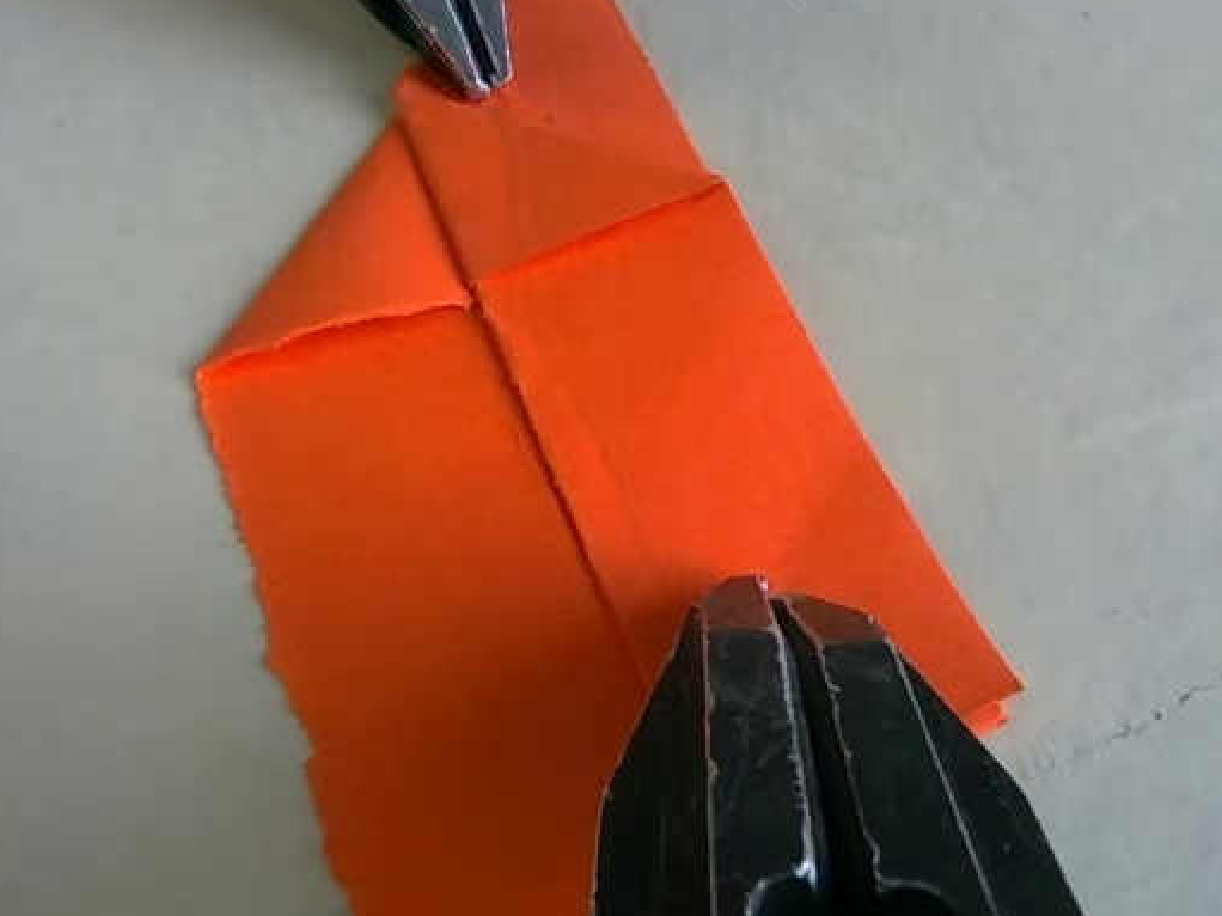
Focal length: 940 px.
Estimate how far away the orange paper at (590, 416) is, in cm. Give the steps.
Real size ~ 7.4 cm
Edges: (259, 583), (793, 314)
Size in the image = sqrt((793 - 259)**2 + (583 - 314)**2) = 598 px
Distance from the camera = focal length * real size / size in the image = 940 * 7.4 / 598 = 11.6 cm
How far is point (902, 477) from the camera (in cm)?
11.7
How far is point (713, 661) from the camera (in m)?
0.07
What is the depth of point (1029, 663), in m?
0.11
